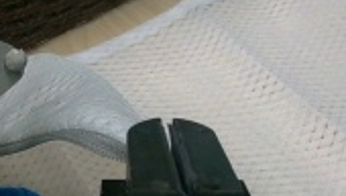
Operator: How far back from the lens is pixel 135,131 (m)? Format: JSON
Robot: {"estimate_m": 0.110}
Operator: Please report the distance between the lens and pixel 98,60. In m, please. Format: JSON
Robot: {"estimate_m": 0.319}
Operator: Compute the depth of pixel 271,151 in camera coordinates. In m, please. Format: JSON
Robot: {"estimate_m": 0.269}
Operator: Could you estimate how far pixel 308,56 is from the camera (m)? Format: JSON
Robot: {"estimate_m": 0.323}
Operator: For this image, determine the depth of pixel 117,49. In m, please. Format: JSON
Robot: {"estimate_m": 0.326}
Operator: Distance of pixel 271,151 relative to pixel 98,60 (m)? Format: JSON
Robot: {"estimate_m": 0.137}
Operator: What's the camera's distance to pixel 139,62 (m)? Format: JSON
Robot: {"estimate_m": 0.318}
